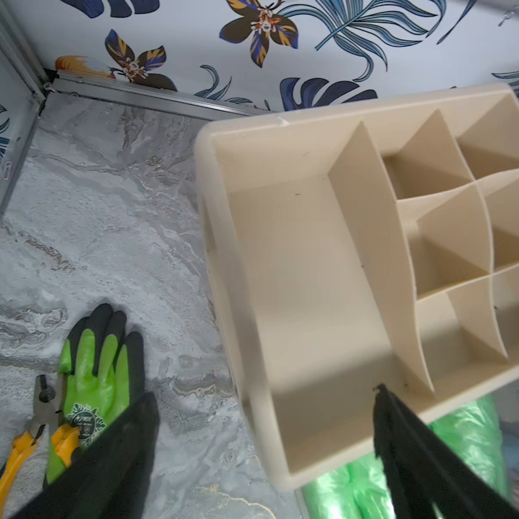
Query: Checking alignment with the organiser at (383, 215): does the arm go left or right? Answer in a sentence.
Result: The organiser at (383, 215) lies to the gripper's right.
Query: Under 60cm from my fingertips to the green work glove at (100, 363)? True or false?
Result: true
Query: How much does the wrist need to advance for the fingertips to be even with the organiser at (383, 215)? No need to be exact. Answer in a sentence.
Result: To be level with the organiser at (383, 215), the gripper must still advance 9cm.
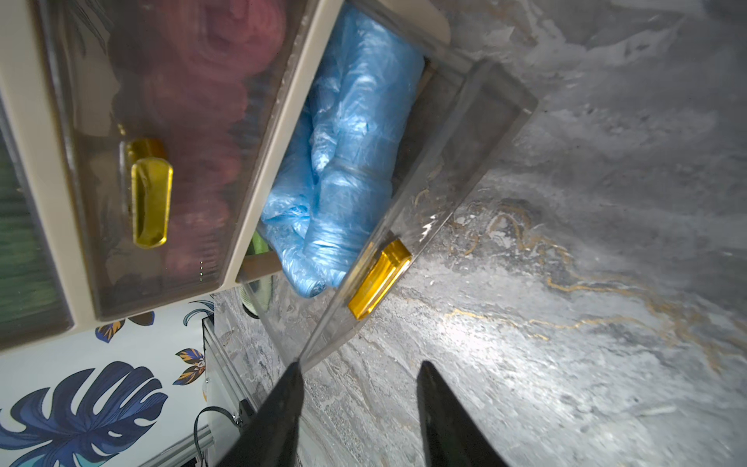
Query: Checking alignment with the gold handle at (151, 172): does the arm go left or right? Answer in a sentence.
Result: The gold handle at (151, 172) lies to the gripper's left.
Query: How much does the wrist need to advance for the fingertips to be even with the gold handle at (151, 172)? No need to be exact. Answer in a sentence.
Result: To be level with the gold handle at (151, 172), the gripper must still advance 3cm.
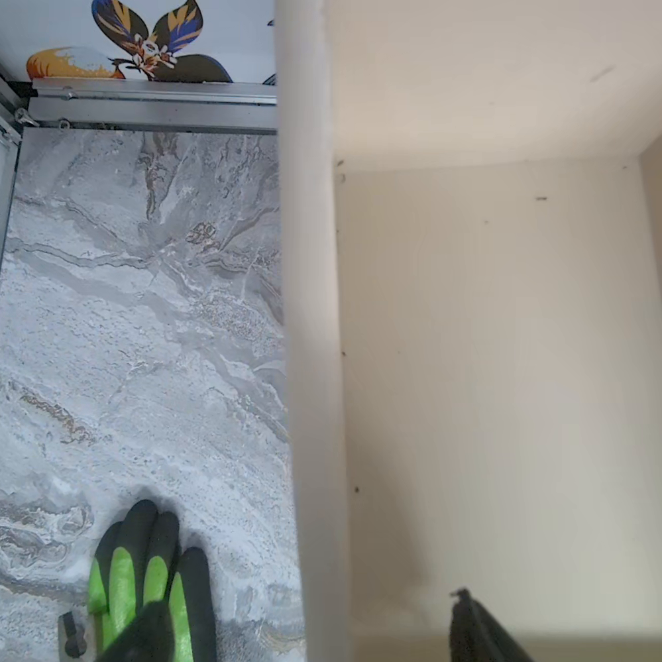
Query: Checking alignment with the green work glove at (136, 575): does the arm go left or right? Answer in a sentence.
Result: The green work glove at (136, 575) lies to the gripper's left.
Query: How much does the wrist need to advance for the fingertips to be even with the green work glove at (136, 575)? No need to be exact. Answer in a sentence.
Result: To be level with the green work glove at (136, 575), the gripper must still advance 16cm.
